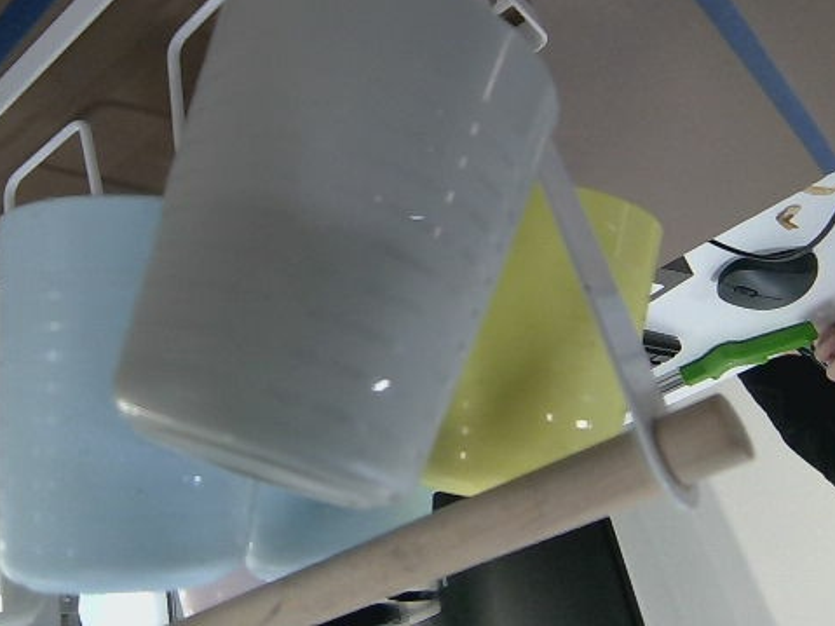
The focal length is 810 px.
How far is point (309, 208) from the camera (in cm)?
14.1
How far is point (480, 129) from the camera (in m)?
0.151
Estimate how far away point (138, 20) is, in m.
0.254
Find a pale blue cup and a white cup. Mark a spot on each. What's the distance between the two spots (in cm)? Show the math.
Pale blue cup: at (103, 511), depth ≈ 17.0 cm
White cup: at (370, 124), depth ≈ 14.4 cm
Difference across the image ≈ 9.7 cm
Depth difference = 17.0 - 14.4 = 2.6 cm
Straight-line distance = √(difference across the image² + depth difference²) = √(9.7² + 2.6²) = 10.0 cm
